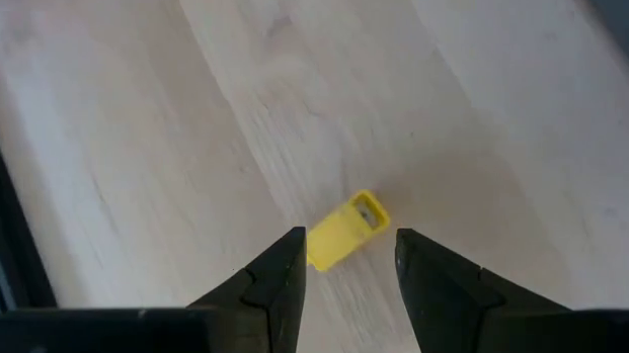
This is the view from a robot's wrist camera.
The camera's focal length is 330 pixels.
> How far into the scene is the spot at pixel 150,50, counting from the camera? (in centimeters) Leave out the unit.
17.4
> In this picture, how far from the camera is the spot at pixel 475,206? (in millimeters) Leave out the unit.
126
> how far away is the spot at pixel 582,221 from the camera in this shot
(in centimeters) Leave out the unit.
11.5
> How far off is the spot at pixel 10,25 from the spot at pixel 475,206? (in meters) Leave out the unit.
0.286
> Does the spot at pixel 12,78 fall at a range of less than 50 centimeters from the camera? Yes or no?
Yes.
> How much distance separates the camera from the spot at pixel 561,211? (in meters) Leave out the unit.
0.117
